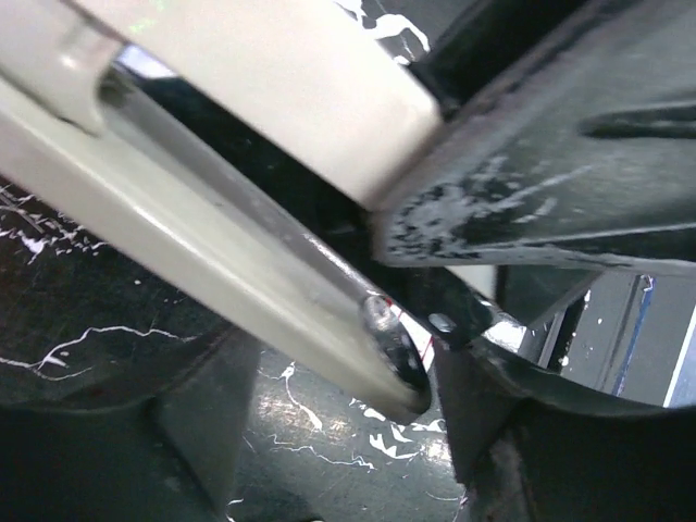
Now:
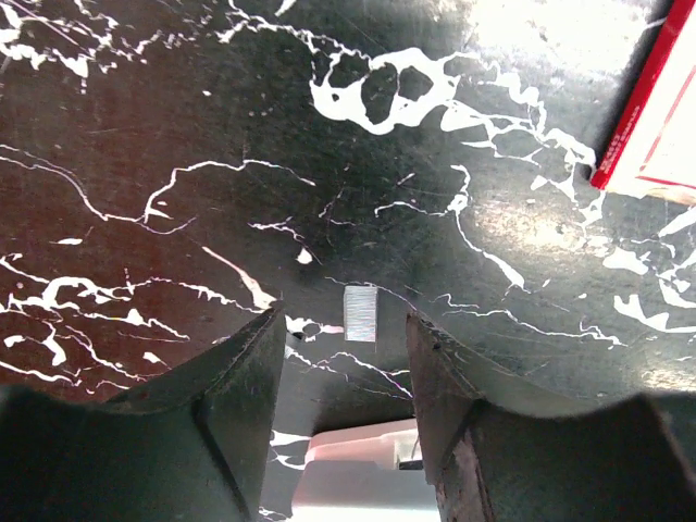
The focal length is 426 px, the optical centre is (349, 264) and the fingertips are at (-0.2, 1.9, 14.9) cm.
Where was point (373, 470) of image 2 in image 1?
out of view
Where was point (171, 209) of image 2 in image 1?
[71, 359]
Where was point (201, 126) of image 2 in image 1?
[124, 302]
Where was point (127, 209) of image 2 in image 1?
[25, 355]
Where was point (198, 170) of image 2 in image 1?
[109, 331]
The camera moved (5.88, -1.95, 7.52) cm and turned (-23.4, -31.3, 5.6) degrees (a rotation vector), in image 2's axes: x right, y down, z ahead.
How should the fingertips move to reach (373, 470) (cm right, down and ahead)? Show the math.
Match in image 1: out of view, so can't triangulate
Estimated depth ≈ 16.5 cm
Right of the camera = (x − centre x) × depth ÷ focal length = (373 − 349) × 16.5 ÷ 426 = 0.9 cm
Down from the camera = (y − centre y) × depth ÷ focal length = (470 − 264) × 16.5 ÷ 426 = 8.0 cm
From the fingertips = (right, down, depth) − fingertips = (0.9, 8.0, 16.5) − (-0.2, 1.9, 14.9) = (1.1, 6.1, 1.6) cm
Is that point where the fingertips would close? no
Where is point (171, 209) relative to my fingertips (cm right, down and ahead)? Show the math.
Match in image 1: (71, 359)
Lens distortion: small
With the camera's turn undone = (71, 359) rotated by (23.4, 31.3, -5.6) degrees = (339, 189)
Shift in x = 339 − 171 = 168 px
Pixels from centre = 339 − 349 = -10 px
Depth = (focal length × move right − pixels from centre × move ahead) ÷ shift = (426 × 5.88 − (-10) × 7.52) ÷ 168 = (2504.88 − (-75.2)) ÷ 168 = 2580.08 ÷ 168 = 15.4 cm
Right of the camera = (x − centre x) × depth ÷ focal length = (171 − 349) × 15.4 ÷ 426 = -6.4 cm
Down from the camera = (y − centre y) × depth ÷ focal length = (209 − 264) × 15.4 ÷ 426 = -2.0 cm
From the fingertips = (right, down, depth) − fingertips = (-6.4, -2.0, 15.4) − (-0.2, 1.9, 14.9) = (-6.2, -3.9, 0.5) cm
Is that point where the fingertips would close? no
